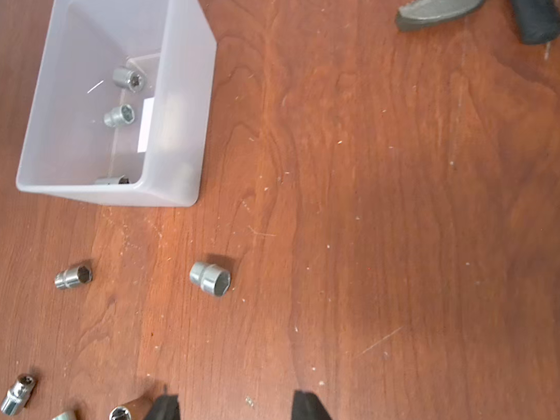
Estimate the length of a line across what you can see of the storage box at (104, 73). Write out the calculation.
Actual size ≈ 12.3 cm
Opposite edges: (41, 65), (211, 88)
Apparent size = sqrt((211 - 41)^2 + (88 - 65)^2) = 172 px
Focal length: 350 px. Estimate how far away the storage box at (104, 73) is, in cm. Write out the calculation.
Distance from the camera = focal length * actual size / apparent size = 350 * 12.3 / 172 = 25.0 cm
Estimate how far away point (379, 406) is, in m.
0.19
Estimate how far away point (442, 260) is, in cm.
19.1
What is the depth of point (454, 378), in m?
0.18
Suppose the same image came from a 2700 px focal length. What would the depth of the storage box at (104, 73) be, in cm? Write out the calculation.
Distance from the camera = focal length * actual size / apparent size = 2700 * 12.3 / 172 = 193.1 cm
